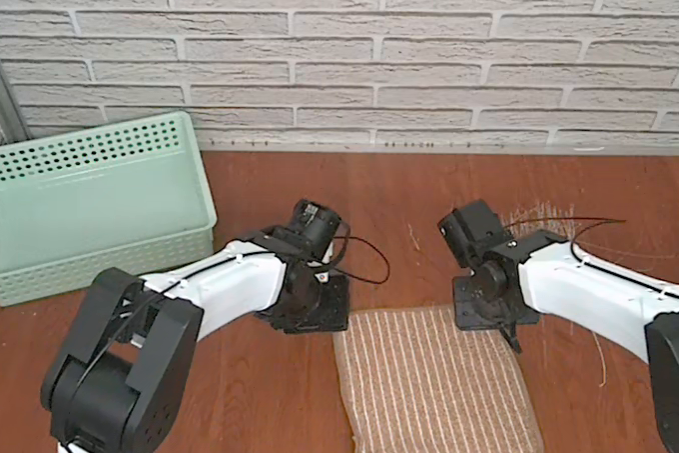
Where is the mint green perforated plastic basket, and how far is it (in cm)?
(36, 216), 115.8 cm
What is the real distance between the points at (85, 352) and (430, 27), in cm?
74.6
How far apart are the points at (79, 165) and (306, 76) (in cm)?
39.7
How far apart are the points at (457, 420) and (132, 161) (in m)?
0.667
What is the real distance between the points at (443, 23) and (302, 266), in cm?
50.4
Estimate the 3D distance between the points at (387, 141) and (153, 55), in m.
0.419
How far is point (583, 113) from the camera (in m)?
1.222
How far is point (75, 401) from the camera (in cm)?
55.2
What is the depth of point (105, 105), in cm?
120.7
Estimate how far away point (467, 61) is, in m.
1.137
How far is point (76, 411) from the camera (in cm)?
55.2
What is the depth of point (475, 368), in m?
0.973
